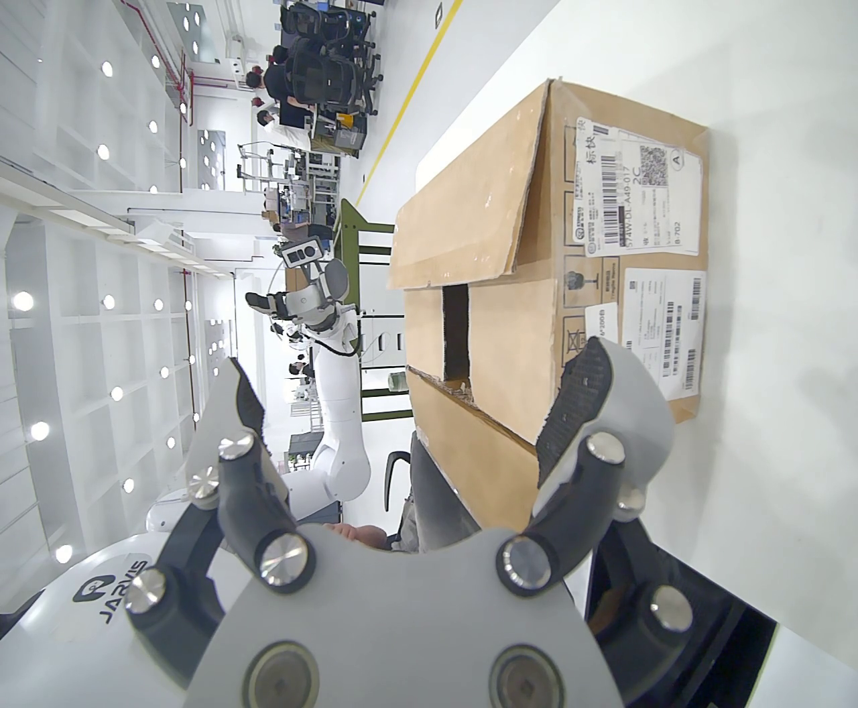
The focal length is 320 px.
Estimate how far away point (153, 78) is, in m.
5.17
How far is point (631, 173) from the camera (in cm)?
20.7
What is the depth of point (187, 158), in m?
5.97
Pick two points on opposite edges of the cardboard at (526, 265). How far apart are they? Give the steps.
Physical size ≈ 35.4 cm
Edges: (421, 372), (674, 116)
Size in pixels = √((674 - 421)² + (372 - 116)²) = 360 px
